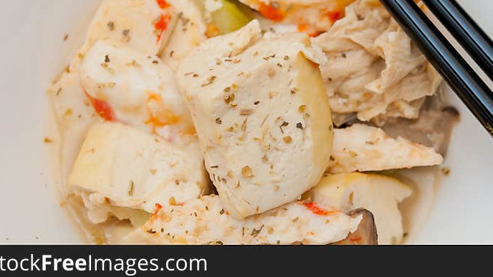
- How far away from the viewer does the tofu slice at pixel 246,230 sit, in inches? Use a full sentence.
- The picture puts the tofu slice at pixel 246,230 at a depth of 10.6 inches.
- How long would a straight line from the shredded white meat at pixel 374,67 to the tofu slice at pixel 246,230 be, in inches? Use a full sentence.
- The segment joining the shredded white meat at pixel 374,67 and the tofu slice at pixel 246,230 has a length of 2.3 inches.
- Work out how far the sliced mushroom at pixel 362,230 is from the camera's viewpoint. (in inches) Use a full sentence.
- The sliced mushroom at pixel 362,230 has a depth from the camera of 10.7 inches.
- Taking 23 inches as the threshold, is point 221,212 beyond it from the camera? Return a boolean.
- false
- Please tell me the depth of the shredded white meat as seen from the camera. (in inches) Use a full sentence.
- Measured from the camera, the shredded white meat is 11.2 inches away.
